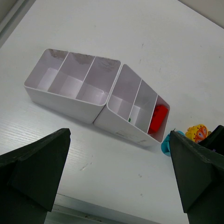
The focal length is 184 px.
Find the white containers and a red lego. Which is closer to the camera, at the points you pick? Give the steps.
White containers: at (65, 105), depth ≈ 34.0 cm
Red lego: at (157, 119), depth ≈ 39.6 cm
Depths: 34.0 < 39.6
Closer to the camera: white containers
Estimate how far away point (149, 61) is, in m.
0.52
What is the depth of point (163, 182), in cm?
43.2
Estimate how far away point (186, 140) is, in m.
0.12
